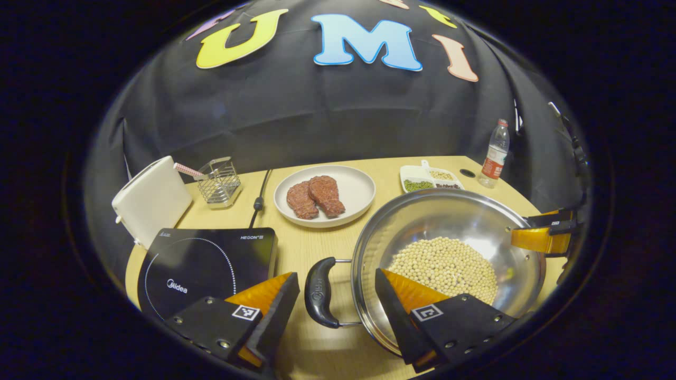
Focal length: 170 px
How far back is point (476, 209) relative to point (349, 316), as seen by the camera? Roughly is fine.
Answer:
6 centimeters
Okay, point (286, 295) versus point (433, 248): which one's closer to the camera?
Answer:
point (286, 295)
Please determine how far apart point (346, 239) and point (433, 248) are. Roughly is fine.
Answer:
14 centimeters
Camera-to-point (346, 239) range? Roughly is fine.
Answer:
27 centimeters
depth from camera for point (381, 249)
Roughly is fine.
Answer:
20 centimeters
